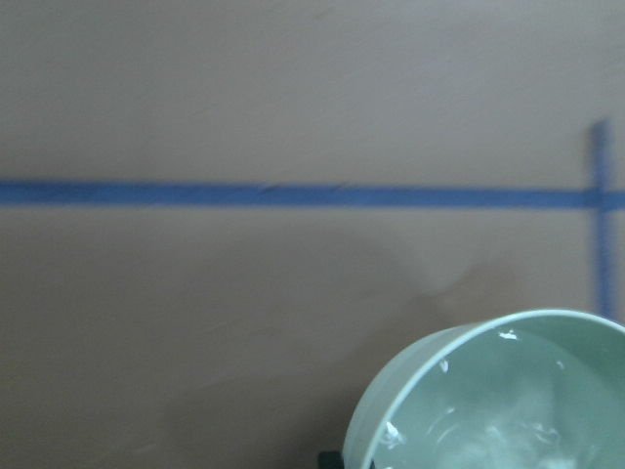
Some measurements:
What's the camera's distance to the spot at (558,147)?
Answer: The camera is 8.9 in from the spot at (558,147).
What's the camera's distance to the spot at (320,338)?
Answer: The camera is 7.7 in from the spot at (320,338).
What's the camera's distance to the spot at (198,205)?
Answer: The camera is 7.5 in from the spot at (198,205).
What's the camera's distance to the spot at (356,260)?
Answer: The camera is 7.9 in from the spot at (356,260).
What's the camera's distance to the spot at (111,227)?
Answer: The camera is 7.2 in from the spot at (111,227).
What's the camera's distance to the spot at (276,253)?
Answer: The camera is 7.6 in from the spot at (276,253).
